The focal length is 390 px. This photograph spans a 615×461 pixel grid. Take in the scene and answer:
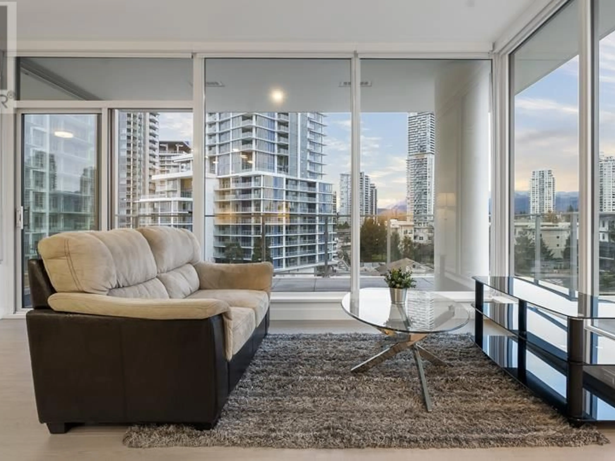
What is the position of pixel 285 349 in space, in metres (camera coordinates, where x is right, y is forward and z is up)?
(-0.16, 2.97, -0.90)

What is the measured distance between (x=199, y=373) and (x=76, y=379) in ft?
1.82

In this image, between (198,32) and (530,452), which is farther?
(198,32)

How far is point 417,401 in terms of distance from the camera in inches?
81.2

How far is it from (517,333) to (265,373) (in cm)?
162

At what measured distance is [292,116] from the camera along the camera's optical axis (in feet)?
14.7

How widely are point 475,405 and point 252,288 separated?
1810 mm

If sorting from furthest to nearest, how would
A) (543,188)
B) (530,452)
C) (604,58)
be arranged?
1. (543,188)
2. (604,58)
3. (530,452)

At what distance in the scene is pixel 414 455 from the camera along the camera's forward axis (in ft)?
5.37

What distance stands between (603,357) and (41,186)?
514 centimetres

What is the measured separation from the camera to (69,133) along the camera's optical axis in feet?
14.2

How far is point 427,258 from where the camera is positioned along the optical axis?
423 centimetres

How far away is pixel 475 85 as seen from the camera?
13.3 ft

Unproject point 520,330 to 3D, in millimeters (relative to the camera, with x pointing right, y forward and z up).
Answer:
(1370, 2432, -641)

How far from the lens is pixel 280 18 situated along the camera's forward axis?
11.4ft

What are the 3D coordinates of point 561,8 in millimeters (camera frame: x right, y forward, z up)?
(1983, 2925, 1732)

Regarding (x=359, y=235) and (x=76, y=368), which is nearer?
(x=76, y=368)

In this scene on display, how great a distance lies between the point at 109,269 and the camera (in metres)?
2.05

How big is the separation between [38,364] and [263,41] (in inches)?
132

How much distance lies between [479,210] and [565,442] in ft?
9.14

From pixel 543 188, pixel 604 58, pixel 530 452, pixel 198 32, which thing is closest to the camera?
pixel 530 452

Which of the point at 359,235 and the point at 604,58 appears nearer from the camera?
the point at 604,58

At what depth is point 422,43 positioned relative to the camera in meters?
3.86
